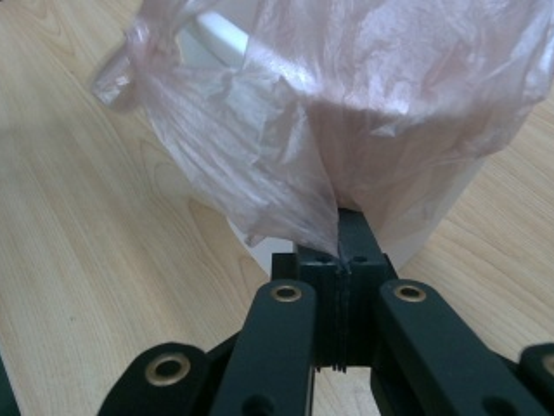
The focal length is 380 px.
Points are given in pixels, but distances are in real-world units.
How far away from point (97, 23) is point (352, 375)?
40.1 cm

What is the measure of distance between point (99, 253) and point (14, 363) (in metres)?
0.069

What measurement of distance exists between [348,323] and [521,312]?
18.7cm

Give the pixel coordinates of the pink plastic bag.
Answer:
(340, 104)

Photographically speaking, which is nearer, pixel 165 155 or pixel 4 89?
pixel 165 155

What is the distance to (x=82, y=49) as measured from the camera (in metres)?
0.360

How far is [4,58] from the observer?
0.352m

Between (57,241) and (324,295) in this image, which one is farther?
(57,241)

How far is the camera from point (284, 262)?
0.094 m

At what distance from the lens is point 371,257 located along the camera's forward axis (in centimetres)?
8.2

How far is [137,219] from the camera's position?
0.820ft

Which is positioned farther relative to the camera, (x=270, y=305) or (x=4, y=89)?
(x=4, y=89)

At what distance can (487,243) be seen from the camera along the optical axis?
0.781 feet

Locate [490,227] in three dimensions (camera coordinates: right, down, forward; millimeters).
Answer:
(143, 13, 245)

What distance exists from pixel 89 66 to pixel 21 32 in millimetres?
99

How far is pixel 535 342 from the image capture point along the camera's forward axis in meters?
0.202

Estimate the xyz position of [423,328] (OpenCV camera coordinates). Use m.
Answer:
(0.024, 0.020, 0.060)

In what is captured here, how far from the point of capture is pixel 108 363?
19.8 cm
